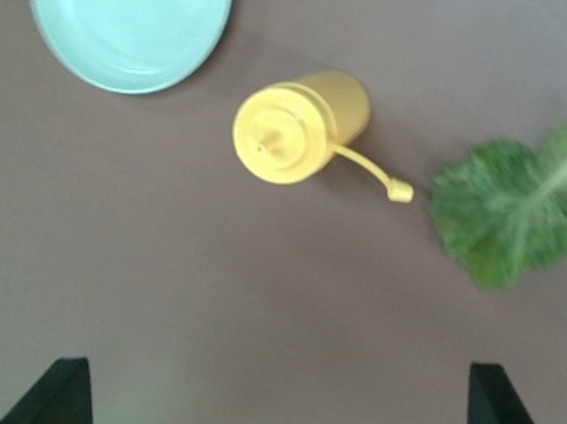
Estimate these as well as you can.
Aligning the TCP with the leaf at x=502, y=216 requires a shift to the right.
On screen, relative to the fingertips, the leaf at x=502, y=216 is higher.
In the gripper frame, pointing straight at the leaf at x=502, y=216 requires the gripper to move down.
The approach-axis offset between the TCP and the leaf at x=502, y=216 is 35.3 cm.
